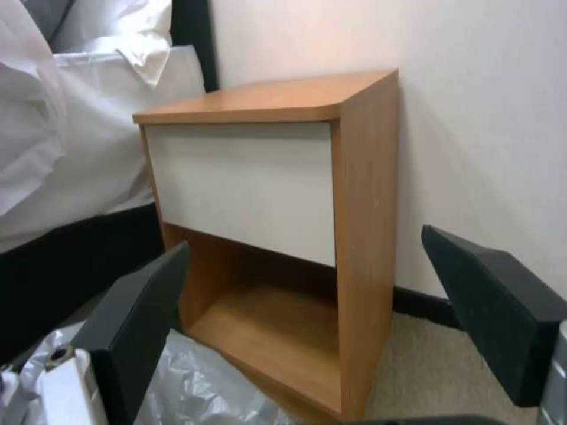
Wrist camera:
1. What is the distance between the camera and pixel column 80, row 264?
1: 520 millimeters
2: 1012 millimeters
3: 3832 millimeters
4: 1969 millimeters
1
2. Estimate the distance from the camera to pixel column 362, row 297.
1: 489 millimeters
2: 985 millimeters
3: 243 millimeters
1
3. i need the depth for pixel column 354, row 314
1: 246 millimeters
2: 454 millimeters
2
4. Which is closer: pixel column 545, row 111, pixel column 137, row 25?
1: pixel column 545, row 111
2: pixel column 137, row 25
1
